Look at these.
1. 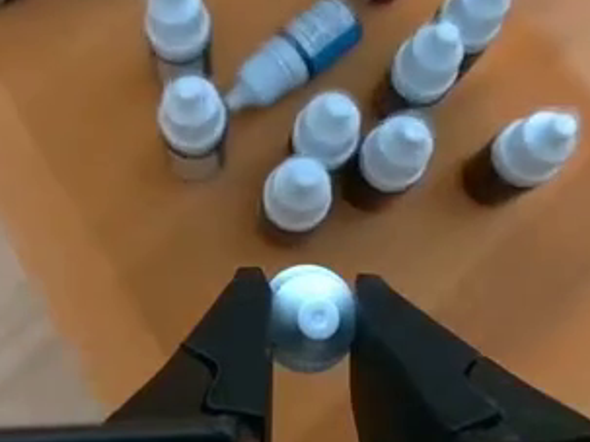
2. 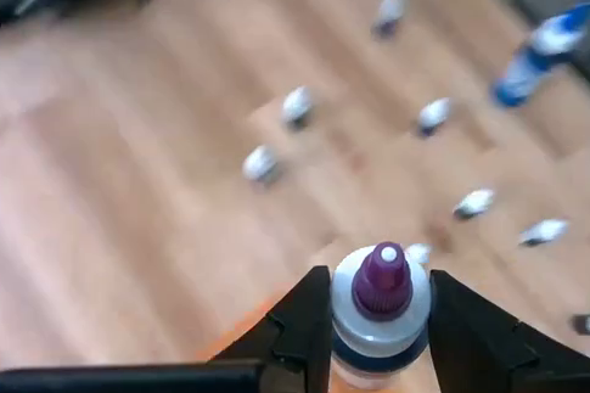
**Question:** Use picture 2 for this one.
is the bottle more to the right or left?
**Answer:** Right

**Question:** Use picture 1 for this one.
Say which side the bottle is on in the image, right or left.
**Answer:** Right

